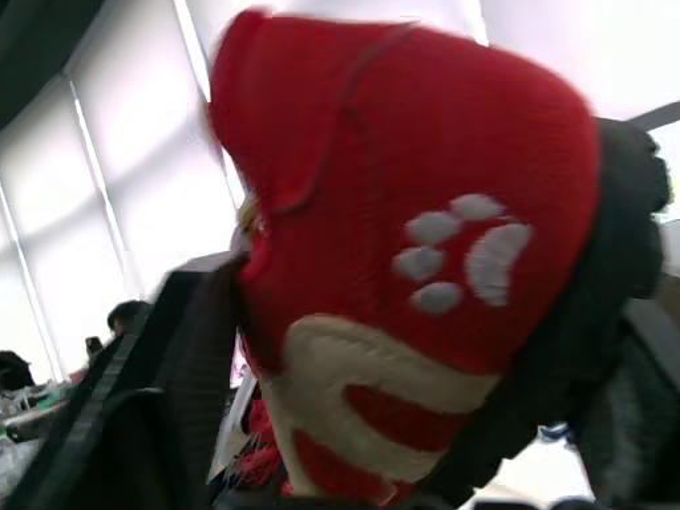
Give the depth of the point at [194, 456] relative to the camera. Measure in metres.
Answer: roughly 0.073 metres
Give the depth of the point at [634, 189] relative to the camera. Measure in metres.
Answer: roughly 0.073 metres
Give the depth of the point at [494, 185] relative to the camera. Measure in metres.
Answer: roughly 0.072 metres
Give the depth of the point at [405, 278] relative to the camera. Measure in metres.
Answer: roughly 0.078 metres
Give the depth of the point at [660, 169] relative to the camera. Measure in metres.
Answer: roughly 0.074 metres
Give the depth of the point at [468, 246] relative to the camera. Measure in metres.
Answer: roughly 0.075 metres
